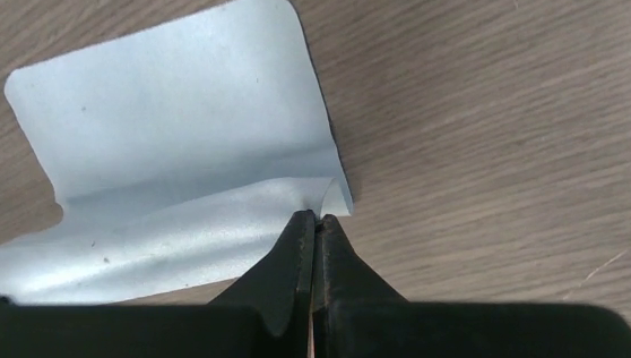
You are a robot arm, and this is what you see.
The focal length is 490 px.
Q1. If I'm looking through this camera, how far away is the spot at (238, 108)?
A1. roughly 17.1 centimeters

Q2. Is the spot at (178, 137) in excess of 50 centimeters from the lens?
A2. nope

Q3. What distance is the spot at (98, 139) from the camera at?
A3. roughly 19.7 centimeters

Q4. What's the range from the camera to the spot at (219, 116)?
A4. roughly 17.5 centimeters

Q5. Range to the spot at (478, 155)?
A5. roughly 15.3 centimeters

